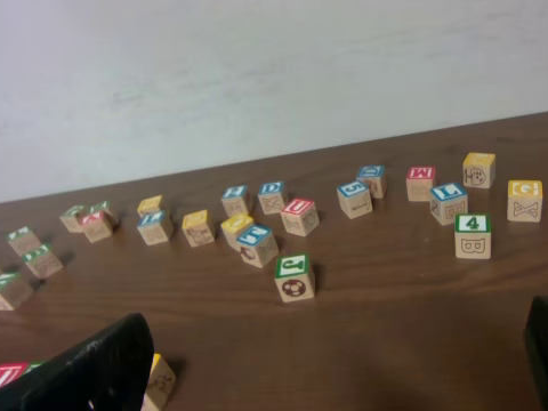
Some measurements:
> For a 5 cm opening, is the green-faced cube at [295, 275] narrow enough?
yes
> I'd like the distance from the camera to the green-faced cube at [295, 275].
around 32.6 cm
